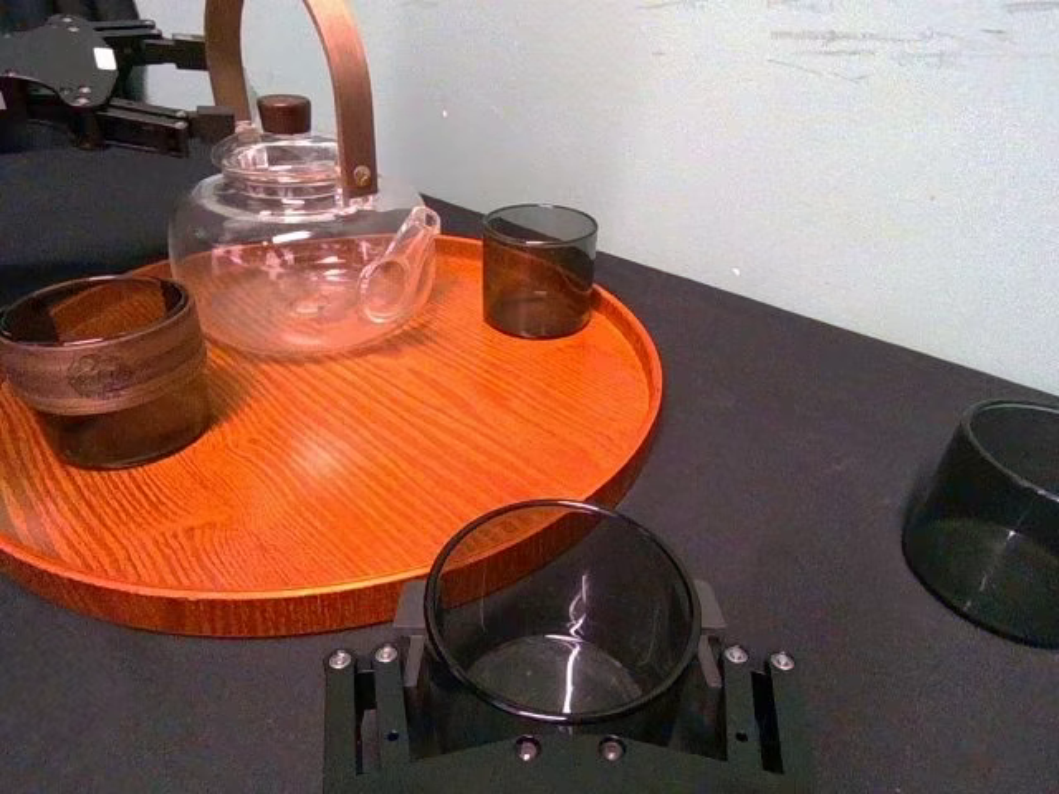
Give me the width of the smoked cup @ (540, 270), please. 6.4 cm
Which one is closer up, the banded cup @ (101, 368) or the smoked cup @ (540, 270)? The banded cup
